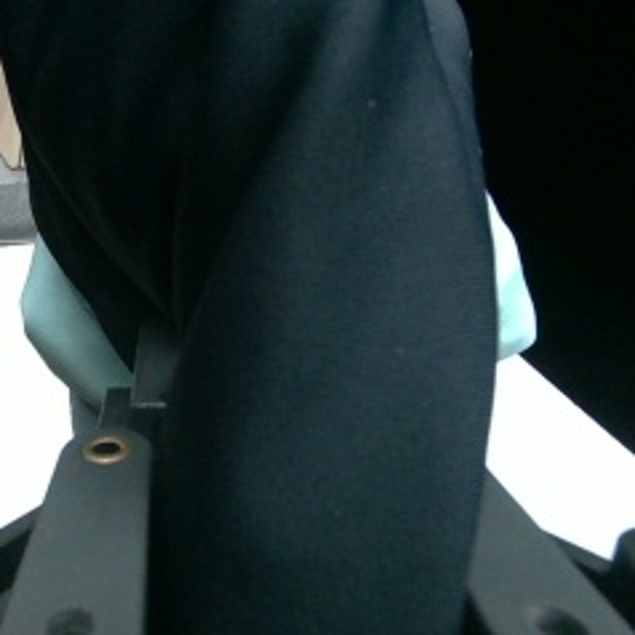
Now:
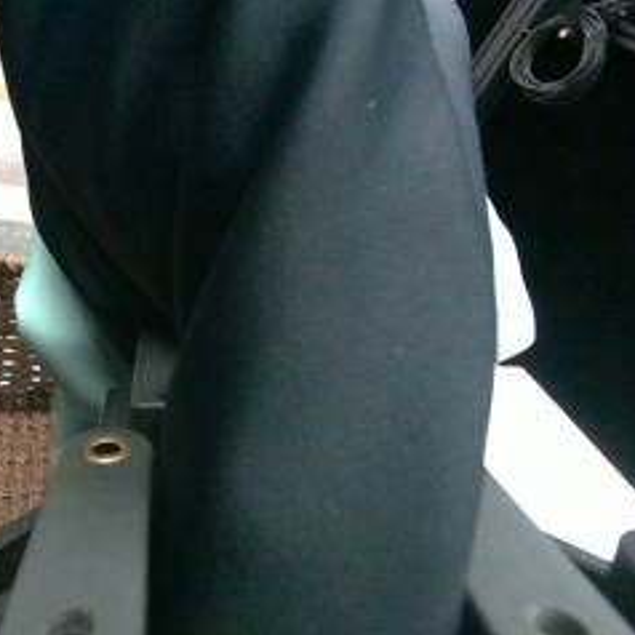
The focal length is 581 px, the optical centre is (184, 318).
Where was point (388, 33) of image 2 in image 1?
moved
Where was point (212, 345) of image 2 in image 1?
on the gripper
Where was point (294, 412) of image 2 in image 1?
moved
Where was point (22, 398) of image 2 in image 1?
out of view
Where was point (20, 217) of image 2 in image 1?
out of view
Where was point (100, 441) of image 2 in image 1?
on the gripper
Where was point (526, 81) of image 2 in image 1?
out of view
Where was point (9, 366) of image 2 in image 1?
out of view
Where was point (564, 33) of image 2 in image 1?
out of view
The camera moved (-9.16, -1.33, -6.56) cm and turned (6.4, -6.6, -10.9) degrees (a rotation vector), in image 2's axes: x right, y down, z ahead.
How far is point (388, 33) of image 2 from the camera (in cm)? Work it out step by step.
Same point in image 1: it moved, so can't triangulate
Depth: about 6.2 cm
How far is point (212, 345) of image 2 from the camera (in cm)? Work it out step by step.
Same point in image 1: it moves with the camera, so can't triangulate
Depth: about 6.4 cm
